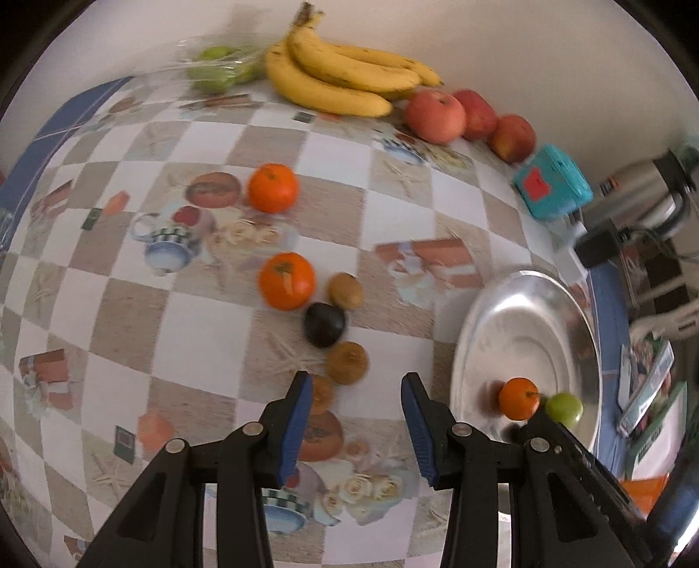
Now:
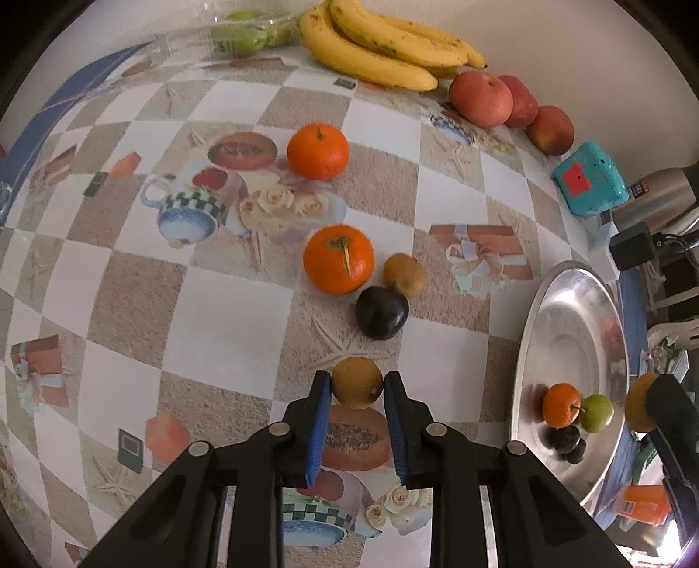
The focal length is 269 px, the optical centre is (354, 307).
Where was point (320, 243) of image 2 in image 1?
[269, 269]
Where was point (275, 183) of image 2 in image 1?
[239, 218]
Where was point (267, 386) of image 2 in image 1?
[233, 387]
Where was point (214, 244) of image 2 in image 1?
[191, 272]
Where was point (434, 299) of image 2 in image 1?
[376, 311]
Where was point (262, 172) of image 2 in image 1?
[228, 209]
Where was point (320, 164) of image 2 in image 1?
[272, 200]
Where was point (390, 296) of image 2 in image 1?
[331, 310]
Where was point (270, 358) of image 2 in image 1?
[235, 364]
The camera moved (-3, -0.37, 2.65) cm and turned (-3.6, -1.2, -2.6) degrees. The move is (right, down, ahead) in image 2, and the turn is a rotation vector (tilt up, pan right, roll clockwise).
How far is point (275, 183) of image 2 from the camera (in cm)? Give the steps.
Same point in image 1: (239, 218)
Lens distortion: too large to triangulate
Depth by eye ≈ 15.4 cm
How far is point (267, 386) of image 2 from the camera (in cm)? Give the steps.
Same point in image 1: (233, 387)
Lens distortion: too large to triangulate
Depth by eye ≈ 13.0 cm
